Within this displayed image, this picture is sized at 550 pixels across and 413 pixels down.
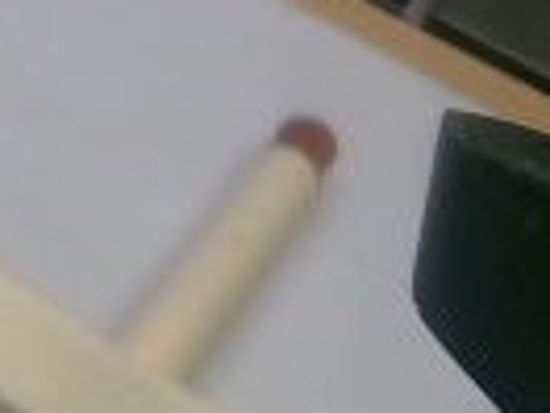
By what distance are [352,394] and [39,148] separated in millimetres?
119

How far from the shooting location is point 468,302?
0.325ft

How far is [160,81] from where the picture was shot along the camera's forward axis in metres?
0.346

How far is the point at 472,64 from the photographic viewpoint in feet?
1.706

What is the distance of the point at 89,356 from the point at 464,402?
0.125 meters

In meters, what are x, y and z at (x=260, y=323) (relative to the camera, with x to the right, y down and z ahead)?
(-0.005, 0.033, 0.271)

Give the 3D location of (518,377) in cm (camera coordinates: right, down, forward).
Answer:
(2.1, 1.6, 9.3)

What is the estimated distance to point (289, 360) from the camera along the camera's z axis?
26.4cm

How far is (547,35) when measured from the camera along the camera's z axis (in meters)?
1.693

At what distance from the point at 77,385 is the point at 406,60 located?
0.334 m

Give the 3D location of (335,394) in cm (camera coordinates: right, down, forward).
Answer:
(1.4, 5.1, 26.2)

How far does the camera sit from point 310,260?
0.302 metres

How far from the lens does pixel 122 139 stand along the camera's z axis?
30.9cm

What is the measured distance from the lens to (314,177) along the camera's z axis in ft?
0.988

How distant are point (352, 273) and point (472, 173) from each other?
0.209m

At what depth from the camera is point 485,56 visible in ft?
5.824
